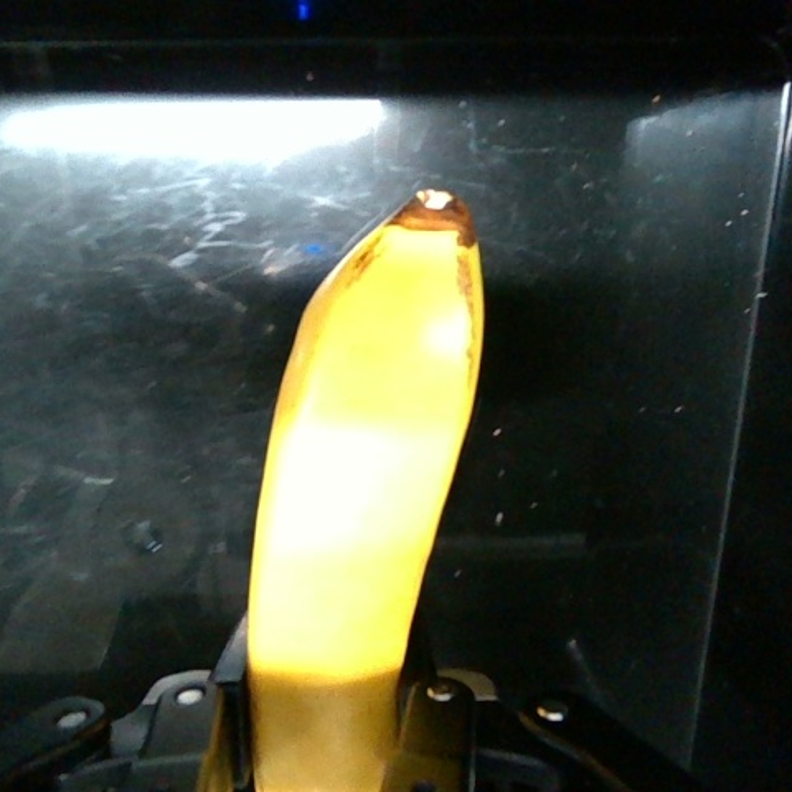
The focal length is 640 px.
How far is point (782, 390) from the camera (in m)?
0.146
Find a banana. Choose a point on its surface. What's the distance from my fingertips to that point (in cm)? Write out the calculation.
Where the fingertips would meet: at (332, 644), depth ≈ 16.4 cm
Banana: at (380, 378), depth ≈ 10.8 cm
Forward = object depth - fingertip depth = 10.8 - 16.4 = -5.6 cm
Right of the fingertips ≈ 1.2 cm
Down from the fingertips ≈ -6.6 cm
Total distance = sqrt(forward^2 + right^2 + down^2) = sqrt((-5.6)^2 + 1.2^2 + (-6.6)^2) = 8.7 cm
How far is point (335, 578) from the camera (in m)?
0.115
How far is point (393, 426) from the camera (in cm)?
11.0
